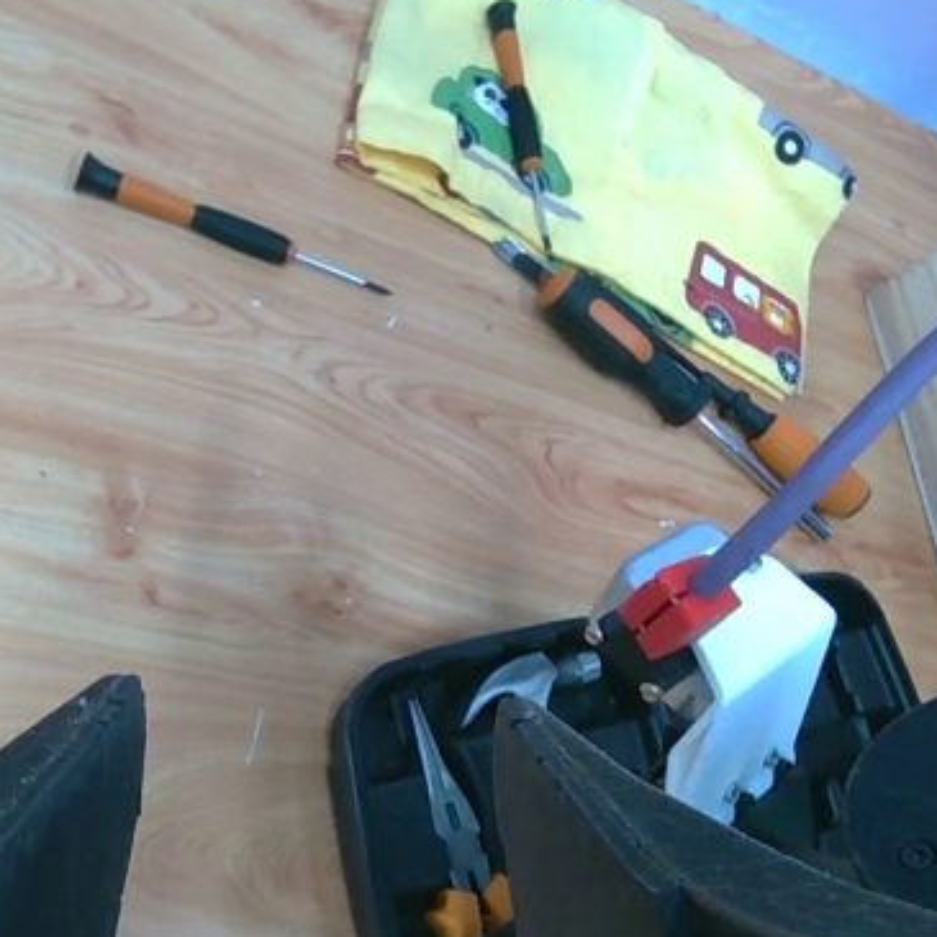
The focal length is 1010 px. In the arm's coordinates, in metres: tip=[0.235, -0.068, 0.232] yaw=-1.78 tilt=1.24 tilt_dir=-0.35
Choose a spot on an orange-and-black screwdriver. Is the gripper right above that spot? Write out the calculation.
Orange-and-black screwdriver: pixel (234, 232)
Where the gripper would land: (78, 838)
Error right in the image ≈ 0.037 m
Error up in the image ≈ 0.250 m
Image right, in the arm's axes = (cos(yaw), sin(yaw)) = (cos(-1.78), sin(-1.78)) = (-0.208, -0.978)
Image up, in the arm's axes = (-sin(yaw), cos(yaw)) = (0.978, -0.208)
Move = error right × image right + error up × image up = 0.037 × (-0.208, -0.978) + 0.250 × (0.978, -0.208) = (0.237, -0.088) m
Target = tip + move = (0.235, -0.068) + (0.237, -0.088) = (0.472, -0.156) m
Length of the move = √(0.237² + (-0.088)²) = 0.253 m
Lined up (within 0.02 m)? 0.253 ≥ 0.02, so no
